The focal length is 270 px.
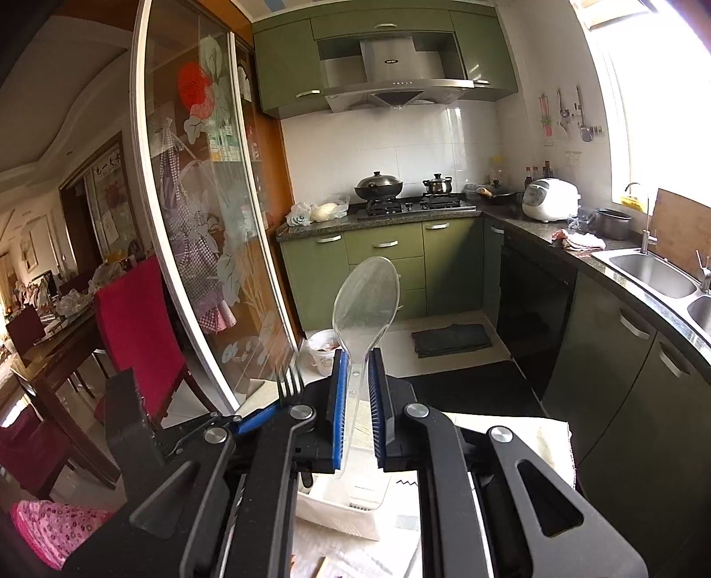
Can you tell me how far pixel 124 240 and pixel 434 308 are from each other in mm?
3211

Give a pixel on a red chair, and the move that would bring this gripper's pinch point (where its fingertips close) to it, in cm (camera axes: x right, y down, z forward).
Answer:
(132, 333), offset (-82.9, 11.5, 64.5)

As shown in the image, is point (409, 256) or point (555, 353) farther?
point (409, 256)

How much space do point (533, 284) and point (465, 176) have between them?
1.239 m

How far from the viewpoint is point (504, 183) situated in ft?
5.280

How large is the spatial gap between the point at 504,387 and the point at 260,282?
4.623ft

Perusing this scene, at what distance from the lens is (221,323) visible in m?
0.976

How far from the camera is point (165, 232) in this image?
0.664m

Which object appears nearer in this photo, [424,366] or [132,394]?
[132,394]

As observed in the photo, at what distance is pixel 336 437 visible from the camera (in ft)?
0.242

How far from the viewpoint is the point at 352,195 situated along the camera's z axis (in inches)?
79.16

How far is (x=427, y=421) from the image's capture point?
74 millimetres

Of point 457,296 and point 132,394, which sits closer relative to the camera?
point 132,394

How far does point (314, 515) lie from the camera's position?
0.763 ft

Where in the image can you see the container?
(338, 511)

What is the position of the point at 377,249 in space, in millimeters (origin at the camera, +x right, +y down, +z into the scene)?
(144, -266, 1634)

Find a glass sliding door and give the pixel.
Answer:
(199, 222)

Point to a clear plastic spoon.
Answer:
(367, 302)

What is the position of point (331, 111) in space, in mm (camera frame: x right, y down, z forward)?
(-165, -1374, 1737)

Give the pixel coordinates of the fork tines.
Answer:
(288, 384)

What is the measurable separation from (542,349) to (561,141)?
4.080ft

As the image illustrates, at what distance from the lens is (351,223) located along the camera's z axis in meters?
1.597
